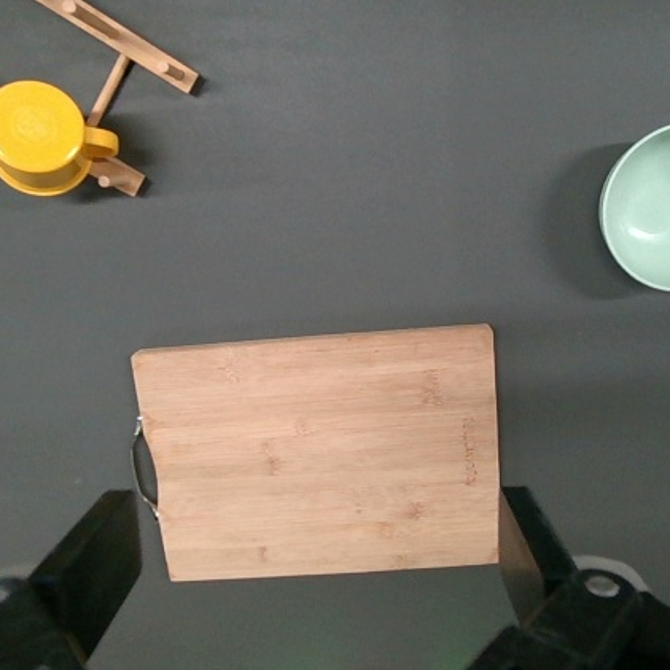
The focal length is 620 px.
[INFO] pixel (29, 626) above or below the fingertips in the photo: below
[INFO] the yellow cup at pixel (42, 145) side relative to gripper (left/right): left
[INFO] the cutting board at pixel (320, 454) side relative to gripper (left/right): left
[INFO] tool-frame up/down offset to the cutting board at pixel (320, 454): 12.4 centimeters down
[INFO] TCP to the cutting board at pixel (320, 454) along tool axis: 40.6 centimeters
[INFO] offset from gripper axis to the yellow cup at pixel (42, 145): 21.8 centimeters left and 14.5 centimeters up
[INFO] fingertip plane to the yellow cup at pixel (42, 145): 28.9 centimeters
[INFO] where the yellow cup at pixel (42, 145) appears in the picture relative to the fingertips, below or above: above
